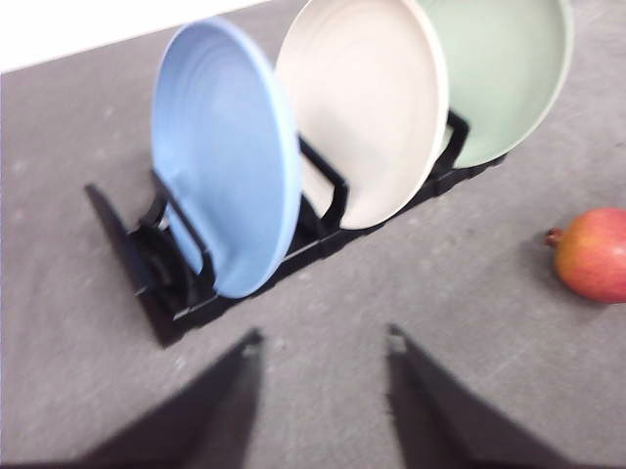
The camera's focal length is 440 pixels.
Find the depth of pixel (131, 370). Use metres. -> Roughly 0.343 metres from the viewpoint.
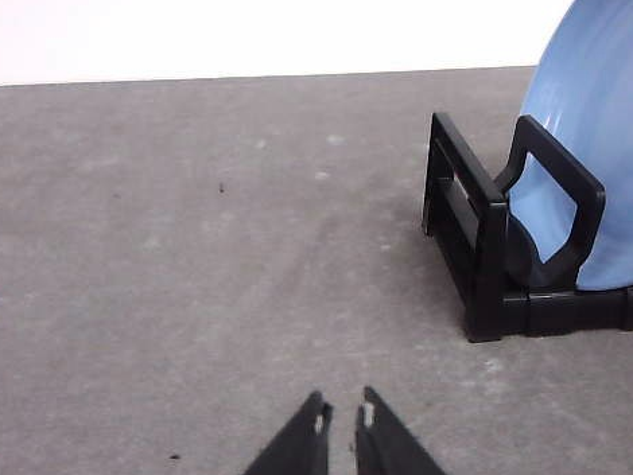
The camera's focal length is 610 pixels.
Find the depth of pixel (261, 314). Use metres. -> Roughly 0.332 metres from the viewpoint.
